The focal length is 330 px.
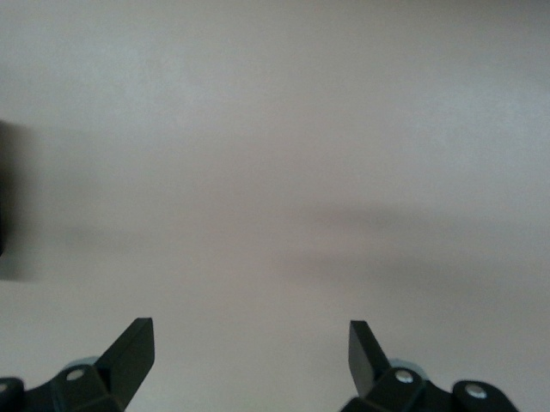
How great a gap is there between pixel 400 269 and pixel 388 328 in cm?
10.5

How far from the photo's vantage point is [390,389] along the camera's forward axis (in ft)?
0.32

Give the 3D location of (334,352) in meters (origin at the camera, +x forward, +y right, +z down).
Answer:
(0.560, 0.097, 0.246)

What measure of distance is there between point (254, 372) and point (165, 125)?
0.43 meters

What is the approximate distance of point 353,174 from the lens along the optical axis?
1.656 feet

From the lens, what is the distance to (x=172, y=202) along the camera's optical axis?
1.679ft

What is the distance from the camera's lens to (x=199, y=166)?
0.50m

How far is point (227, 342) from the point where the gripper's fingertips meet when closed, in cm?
43.3

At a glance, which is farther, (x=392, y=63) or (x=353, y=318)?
(x=353, y=318)

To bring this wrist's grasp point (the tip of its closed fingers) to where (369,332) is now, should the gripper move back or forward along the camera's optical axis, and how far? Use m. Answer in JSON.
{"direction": "back", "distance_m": 0.033}

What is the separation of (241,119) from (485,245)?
0.43m

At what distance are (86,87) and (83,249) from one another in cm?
24.8

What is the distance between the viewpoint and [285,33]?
0.47 metres

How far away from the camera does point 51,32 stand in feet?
1.52

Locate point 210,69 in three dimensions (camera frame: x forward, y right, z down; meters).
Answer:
(0.475, -0.095, -0.199)

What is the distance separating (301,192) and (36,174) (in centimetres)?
40.5

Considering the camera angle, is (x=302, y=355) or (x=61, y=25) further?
(x=302, y=355)

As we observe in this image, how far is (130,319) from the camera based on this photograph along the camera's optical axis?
0.55 metres

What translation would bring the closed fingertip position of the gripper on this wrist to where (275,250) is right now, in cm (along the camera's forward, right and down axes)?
(36.3, 0.8, 0.8)

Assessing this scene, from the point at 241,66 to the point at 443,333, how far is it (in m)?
0.54

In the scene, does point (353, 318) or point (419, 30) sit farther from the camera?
point (353, 318)

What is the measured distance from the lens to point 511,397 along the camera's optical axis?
1.891ft

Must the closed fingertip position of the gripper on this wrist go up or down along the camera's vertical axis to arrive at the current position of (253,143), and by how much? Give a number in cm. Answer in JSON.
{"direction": "up", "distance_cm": 15.4}

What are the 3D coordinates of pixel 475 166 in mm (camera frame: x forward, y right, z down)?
(503, 303, -62)

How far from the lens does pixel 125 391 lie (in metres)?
0.12
